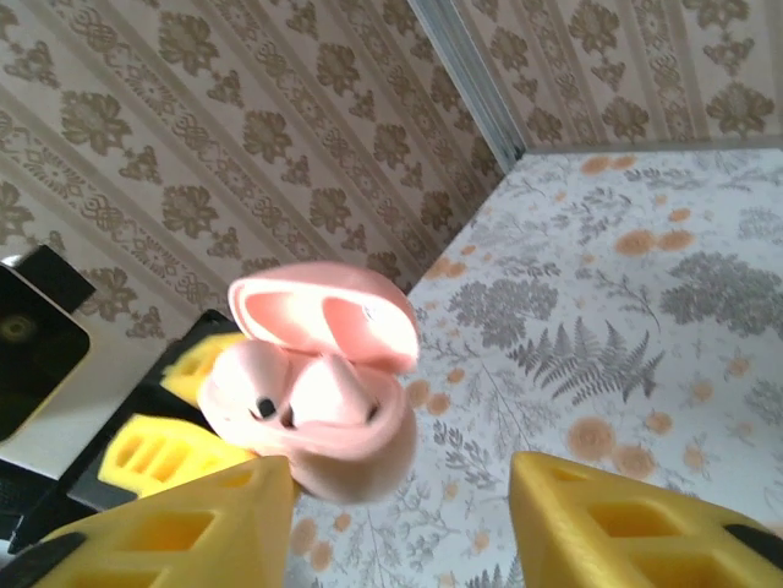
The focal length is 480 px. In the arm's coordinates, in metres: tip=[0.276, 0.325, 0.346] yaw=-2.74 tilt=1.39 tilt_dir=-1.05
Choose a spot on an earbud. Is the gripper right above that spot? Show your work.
Earbud: pixel (330, 395)
Going straight down, the gripper lands at: (401, 475)
Offset right in the picture ≈ -0.001 m
Offset up in the picture ≈ 0.006 m
Picture right, in the arm's axes = (cos(yaw), sin(yaw)) = (cos(-2.74), sin(-2.74)) = (-0.920, -0.391)
Picture up, in the arm's axes = (-sin(yaw), cos(yaw)) = (0.391, -0.920)
Move = offset right × picture right + offset up × picture up = -0.001 × (-0.920, -0.391) + 0.006 × (0.391, -0.920) = (0.003, -0.005) m
Target = tip + move = (0.276, 0.325) + (0.003, -0.005) = (0.279, 0.320) m
Distance to move = √(0.003² + (-0.005)²) = 0.006 m
Lined up (within 0.02 m)? 0.006 < 0.02, so yes
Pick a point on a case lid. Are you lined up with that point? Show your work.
Case lid: pixel (316, 306)
Going straight down, the gripper lands at: (401, 475)
Offset right in the picture ≈ -0.002 m
Offset up in the picture ≈ 0.026 m
Picture right, in the arm's axes = (cos(yaw), sin(yaw)) = (cos(-2.74), sin(-2.74)) = (-0.920, -0.391)
Picture up, in the arm's axes = (-sin(yaw), cos(yaw)) = (0.391, -0.920)
Move = offset right × picture right + offset up × picture up = -0.002 × (-0.920, -0.391) + 0.026 × (0.391, -0.920) = (0.012, -0.023) m
Target = tip + move = (0.276, 0.325) + (0.012, -0.023) = (0.288, 0.302) m
Distance to move = √(0.012² + (-0.023)²) = 0.026 m
Lined up (within 0.02 m)? 0.026 ≥ 0.02, so no
